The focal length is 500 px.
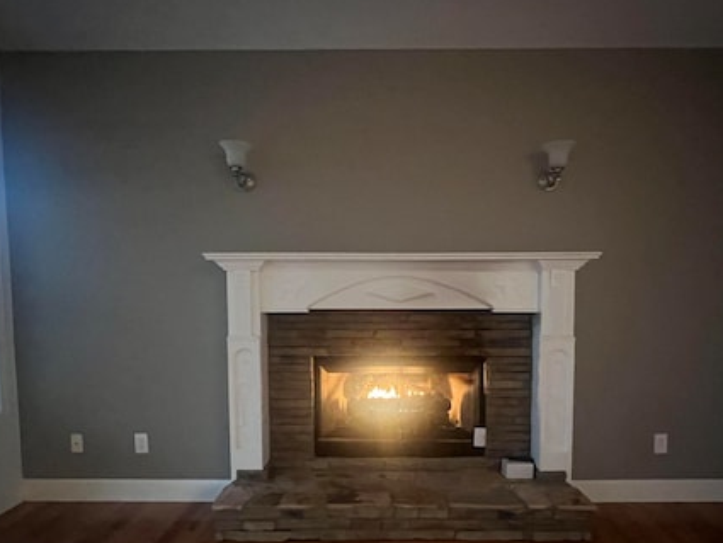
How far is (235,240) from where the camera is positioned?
2.98 meters

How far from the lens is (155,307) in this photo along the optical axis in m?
3.00

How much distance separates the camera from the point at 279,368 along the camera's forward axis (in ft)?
9.94

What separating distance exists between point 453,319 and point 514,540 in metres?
1.25

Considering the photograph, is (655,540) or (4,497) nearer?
(655,540)

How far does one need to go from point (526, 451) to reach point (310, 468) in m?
1.33

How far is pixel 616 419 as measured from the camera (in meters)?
2.82

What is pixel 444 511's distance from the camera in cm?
242

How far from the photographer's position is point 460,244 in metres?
2.91

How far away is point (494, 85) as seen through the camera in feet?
9.50

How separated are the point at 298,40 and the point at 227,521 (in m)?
2.57

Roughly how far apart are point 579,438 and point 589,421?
119mm

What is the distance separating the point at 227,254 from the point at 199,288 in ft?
1.11

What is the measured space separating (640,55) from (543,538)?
8.87 feet

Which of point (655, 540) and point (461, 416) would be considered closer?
point (655, 540)

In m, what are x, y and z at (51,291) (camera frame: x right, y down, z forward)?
(-1.82, 0.14, 3.03)

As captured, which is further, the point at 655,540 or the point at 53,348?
the point at 53,348

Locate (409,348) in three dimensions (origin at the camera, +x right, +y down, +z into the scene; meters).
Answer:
(0.30, 0.48, 3.00)

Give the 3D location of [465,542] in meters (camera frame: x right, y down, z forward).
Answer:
(0.53, 1.39, 2.39)

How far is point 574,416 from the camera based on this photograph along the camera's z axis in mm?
2821

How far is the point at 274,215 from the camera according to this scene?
2.97 m
